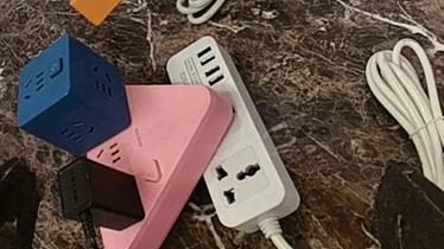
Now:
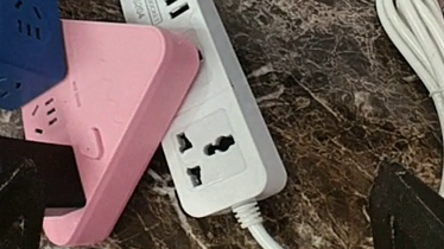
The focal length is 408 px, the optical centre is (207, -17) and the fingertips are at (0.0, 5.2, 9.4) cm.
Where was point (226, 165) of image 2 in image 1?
[253, 186]
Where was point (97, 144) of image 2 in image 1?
[157, 170]
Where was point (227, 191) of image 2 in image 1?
[254, 205]
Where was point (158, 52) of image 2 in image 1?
[205, 102]
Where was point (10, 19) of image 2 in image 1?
[91, 78]
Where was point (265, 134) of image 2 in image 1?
[283, 167]
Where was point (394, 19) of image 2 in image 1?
[379, 83]
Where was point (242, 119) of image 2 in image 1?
[266, 151]
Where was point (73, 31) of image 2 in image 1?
[135, 92]
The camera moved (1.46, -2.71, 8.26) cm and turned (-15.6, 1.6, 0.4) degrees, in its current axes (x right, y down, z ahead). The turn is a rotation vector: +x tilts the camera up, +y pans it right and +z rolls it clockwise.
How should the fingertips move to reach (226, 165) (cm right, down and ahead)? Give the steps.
Same point in image 1: (253, 186)
Lens distortion: too large to triangulate
Depth ≈ 18.3 cm
Right of the camera ≈ 0.9 cm
Down from the camera ≈ 8.8 cm
Offset = (right, down, depth) − fingertips = (0.9, 8.8, 18.3) − (0.0, 5.2, 9.4) = (0.9, 3.6, 8.9) cm
Between the fingers? no
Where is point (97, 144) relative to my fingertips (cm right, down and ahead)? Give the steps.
Same point in image 1: (157, 170)
Lens distortion: noticeable, but triangulation still works here
With the camera's turn undone = (157, 170) rotated by (15.6, -1.6, -0.4) degrees = (151, 49)
Parallax in y = 49 − 144 = -95 px
Pixels from centre = 49 − (-17) = 66 px
Depth = (focal length × move down − pixels from centre × move ahead) / parallax = (408 × (-2.71) − 66 × 8.26) / (-95) = (-1105.68 − 545.16) / (-95) = -1650.84 / (-95) = 17.4 cm
Right of the camera ≈ -5.1 cm
Down from the camera ≈ 7.5 cm
Offset = (right, down, depth) − fingertips = (-5.1, 7.5, 17.4) − (0.0, 5.2, 9.4) = (-5.1, 2.3, 8.0) cm
Between the fingers? no
